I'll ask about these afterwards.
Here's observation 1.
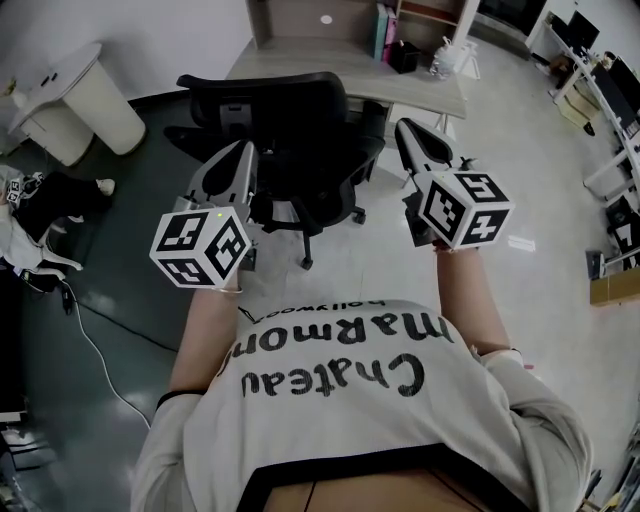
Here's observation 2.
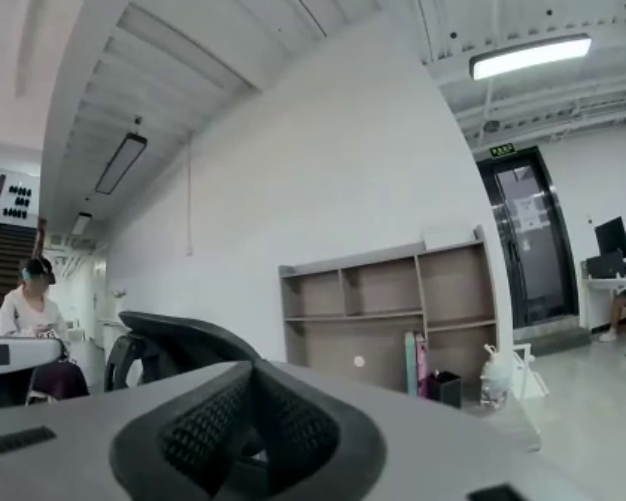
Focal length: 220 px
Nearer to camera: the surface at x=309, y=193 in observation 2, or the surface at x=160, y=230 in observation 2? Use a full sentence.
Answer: From the camera's viewpoint, the closer of the surface at x=309, y=193 in observation 2 and the surface at x=160, y=230 in observation 2 is the surface at x=309, y=193 in observation 2.
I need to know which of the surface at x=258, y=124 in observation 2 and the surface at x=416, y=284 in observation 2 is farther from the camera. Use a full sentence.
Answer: Of the surface at x=258, y=124 in observation 2 and the surface at x=416, y=284 in observation 2, the one farther from the camera is the surface at x=258, y=124 in observation 2.
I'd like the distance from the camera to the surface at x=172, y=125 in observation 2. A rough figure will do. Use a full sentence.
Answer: From the lens, the surface at x=172, y=125 in observation 2 is about 1.7m away.
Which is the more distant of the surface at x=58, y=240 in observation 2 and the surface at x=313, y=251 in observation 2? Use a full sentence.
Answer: Of the surface at x=58, y=240 in observation 2 and the surface at x=313, y=251 in observation 2, the camera is farther from the surface at x=58, y=240 in observation 2.
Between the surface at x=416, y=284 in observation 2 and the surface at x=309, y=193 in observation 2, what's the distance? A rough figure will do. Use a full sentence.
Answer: A straight line from the surface at x=416, y=284 in observation 2 to the surface at x=309, y=193 in observation 2 would be 0.7m long.
